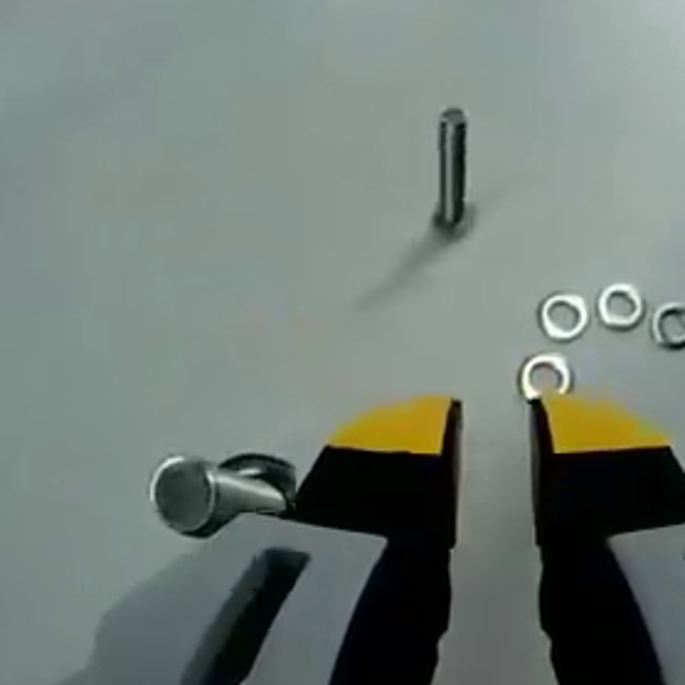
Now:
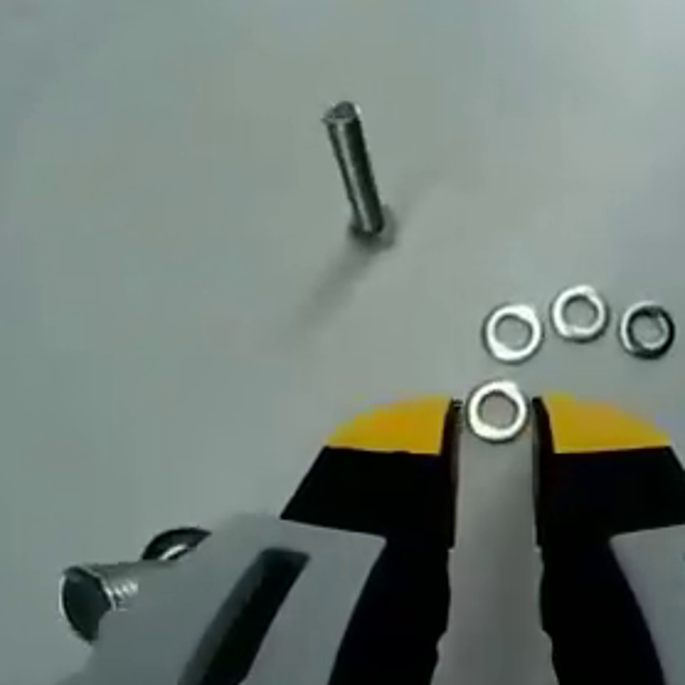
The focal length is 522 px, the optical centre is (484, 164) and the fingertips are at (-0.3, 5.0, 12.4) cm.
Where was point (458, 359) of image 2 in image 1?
[516, 334]
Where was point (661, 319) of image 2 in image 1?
out of view
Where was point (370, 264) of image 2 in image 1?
[444, 251]
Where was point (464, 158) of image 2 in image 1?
[532, 171]
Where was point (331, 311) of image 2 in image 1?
[409, 286]
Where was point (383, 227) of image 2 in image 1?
[460, 220]
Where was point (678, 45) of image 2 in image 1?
out of view
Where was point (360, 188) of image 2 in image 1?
[452, 183]
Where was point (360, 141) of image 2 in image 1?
[462, 143]
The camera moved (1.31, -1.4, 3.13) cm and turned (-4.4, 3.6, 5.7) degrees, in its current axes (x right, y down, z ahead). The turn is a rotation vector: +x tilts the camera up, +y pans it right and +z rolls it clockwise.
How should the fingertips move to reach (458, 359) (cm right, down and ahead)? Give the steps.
Match in image 1: (516, 334)
Lens distortion: small
Corrected for the turn = (516, 334) rotated by (4.4, -3.6, -5.7) degrees = (497, 288)
Disparity in y = 288 - 359 = -71 px
Pixels from centre = 288 - 164 = 124 px
Depth = (focal length · move down - pixels from centre · move ahead) / disparity = (522 · (-1.4) - 124 · 3.13) / (-71) = (-730.8 - 388.12) / (-71) = -1118.92 / (-71) = 15.8 cm
Right of the camera ≈ -0.8 cm
Down from the camera ≈ 6.2 cm
Offset = (right, down, depth) - fingertips = (-0.8, 6.2, 15.8) - (-0.3, 5.0, 12.4) = (-0.5, 1.2, 3.4) cm
Between the fingers? no
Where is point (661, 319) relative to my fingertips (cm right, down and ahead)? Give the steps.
Match in image 1: out of view, so can't triangulate
Depth ≈ 16.2 cm
Right of the camera ≈ 5.9 cm
Down from the camera ≈ 5.2 cm
Offset = (right, down, depth) - fingertips = (5.9, 5.2, 16.2) - (-0.3, 5.0, 12.4) = (6.2, 0.2, 3.8) cm
Between the fingers? no
